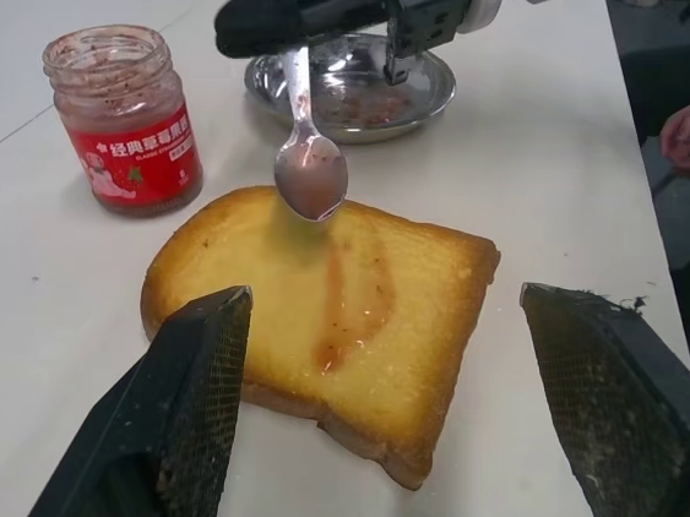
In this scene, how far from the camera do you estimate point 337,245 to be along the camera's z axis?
0.213 meters

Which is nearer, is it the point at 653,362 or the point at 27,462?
the point at 653,362

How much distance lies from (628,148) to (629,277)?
4.62 inches

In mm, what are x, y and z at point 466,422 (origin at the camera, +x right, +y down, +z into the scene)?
(44, 60, 177)

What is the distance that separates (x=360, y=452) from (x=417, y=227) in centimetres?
10.4

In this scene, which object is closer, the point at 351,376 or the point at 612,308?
the point at 612,308

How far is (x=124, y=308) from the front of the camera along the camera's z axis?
0.212 metres

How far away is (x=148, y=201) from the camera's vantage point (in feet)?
0.801

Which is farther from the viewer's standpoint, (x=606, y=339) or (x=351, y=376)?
(x=351, y=376)

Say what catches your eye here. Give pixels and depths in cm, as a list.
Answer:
- spoon (308, 163): 18.3 cm
- steel dish (368, 85): 34.7 cm

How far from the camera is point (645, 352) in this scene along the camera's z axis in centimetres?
6.7

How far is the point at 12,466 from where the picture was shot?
0.535ft

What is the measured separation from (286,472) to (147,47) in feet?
0.632

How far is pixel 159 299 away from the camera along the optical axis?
0.193m

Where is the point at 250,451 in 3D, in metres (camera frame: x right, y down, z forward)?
(-0.033, 0.068, 0.169)

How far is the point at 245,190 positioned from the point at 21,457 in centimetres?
14.2

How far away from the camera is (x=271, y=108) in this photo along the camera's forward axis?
293 millimetres

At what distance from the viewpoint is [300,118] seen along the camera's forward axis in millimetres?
190
